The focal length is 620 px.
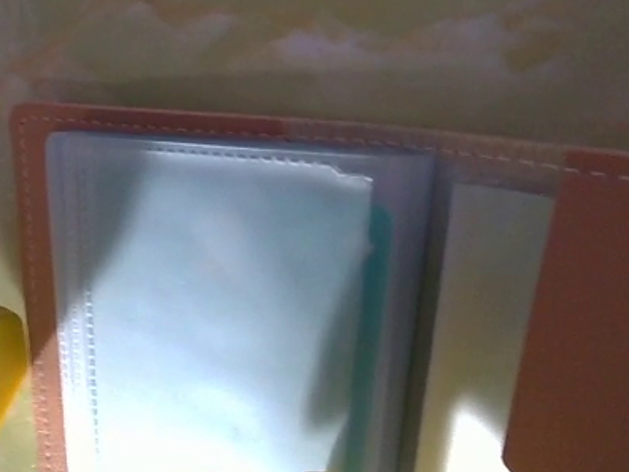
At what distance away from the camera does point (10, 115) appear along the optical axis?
12.6 cm

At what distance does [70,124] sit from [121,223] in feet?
0.098

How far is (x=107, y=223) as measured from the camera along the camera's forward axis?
0.102 meters

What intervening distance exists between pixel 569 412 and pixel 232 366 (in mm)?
49

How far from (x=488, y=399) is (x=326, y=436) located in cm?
2.5

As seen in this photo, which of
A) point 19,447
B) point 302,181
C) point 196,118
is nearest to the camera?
point 302,181

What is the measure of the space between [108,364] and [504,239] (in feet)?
0.230

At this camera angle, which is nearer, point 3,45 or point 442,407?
point 442,407

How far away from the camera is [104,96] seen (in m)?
0.116

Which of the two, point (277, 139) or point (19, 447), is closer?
point (277, 139)

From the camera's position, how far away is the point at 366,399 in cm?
9.1

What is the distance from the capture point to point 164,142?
9.4 centimetres

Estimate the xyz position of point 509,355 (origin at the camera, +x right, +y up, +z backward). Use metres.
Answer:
(0.028, -0.017, -0.091)

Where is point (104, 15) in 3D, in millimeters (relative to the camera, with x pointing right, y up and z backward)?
(-39, 41, -112)

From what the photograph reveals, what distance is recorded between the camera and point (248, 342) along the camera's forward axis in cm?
9.4

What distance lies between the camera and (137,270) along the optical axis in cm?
10.1

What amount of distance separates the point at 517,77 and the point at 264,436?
2.56 inches

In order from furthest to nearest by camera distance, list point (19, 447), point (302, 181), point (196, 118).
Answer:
point (19, 447)
point (196, 118)
point (302, 181)

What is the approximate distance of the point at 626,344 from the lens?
83mm

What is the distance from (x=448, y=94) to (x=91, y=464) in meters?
0.094

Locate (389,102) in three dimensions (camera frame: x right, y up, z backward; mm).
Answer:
(11, 20, -96)

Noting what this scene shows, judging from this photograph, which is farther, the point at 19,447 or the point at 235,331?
the point at 19,447

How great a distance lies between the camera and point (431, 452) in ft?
0.319
